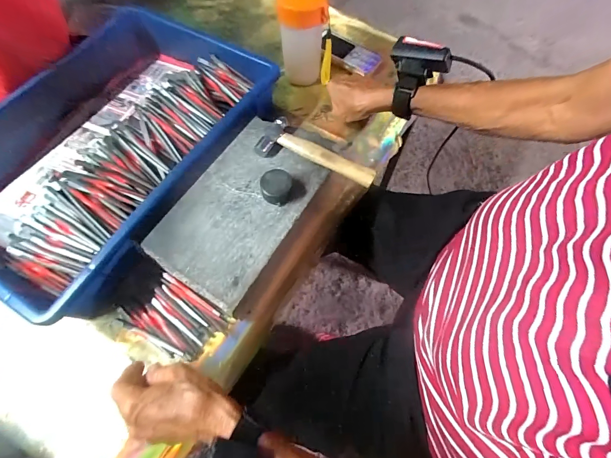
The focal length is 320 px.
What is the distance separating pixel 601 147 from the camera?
8.32 inches

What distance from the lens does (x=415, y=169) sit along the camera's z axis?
115.4 cm

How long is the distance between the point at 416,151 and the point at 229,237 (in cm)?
95.8

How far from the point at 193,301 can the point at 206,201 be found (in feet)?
0.39

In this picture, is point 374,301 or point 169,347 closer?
point 169,347

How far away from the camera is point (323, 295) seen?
0.93 meters

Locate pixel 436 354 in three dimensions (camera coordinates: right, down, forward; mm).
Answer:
(117, 113, 288)

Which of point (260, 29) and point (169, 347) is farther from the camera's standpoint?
point (260, 29)

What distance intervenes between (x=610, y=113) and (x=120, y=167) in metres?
0.50

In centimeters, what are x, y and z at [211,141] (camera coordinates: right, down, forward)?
(-12.2, -11.3, 41.9)

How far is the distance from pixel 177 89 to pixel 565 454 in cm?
52.7

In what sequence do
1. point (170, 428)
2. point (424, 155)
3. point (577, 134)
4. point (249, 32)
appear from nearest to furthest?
1. point (170, 428)
2. point (577, 134)
3. point (249, 32)
4. point (424, 155)

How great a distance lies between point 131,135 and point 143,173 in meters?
0.06

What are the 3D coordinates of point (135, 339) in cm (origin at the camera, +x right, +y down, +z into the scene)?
(-19.3, 12.5, 36.6)

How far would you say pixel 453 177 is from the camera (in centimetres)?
113.6

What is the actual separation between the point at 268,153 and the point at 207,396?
280 mm

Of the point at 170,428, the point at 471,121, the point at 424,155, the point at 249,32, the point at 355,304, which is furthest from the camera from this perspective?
the point at 424,155

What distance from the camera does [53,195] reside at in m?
0.38

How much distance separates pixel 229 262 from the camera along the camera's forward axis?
349 millimetres

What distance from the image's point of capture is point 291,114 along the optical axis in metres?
0.52

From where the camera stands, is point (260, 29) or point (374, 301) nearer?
point (260, 29)

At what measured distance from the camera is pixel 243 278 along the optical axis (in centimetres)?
34.2

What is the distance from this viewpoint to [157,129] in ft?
1.38
